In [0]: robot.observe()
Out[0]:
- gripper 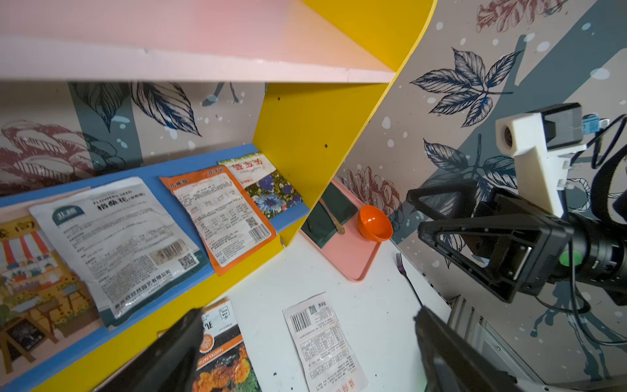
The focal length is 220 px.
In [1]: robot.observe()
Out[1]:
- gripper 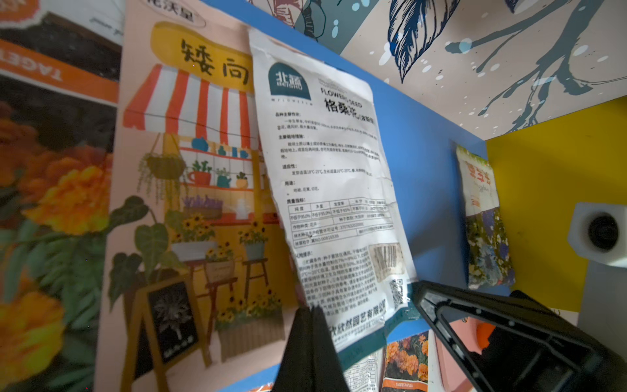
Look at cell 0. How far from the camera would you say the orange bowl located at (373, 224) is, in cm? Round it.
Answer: 67
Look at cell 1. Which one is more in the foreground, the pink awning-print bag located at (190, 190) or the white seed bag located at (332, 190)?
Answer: pink awning-print bag
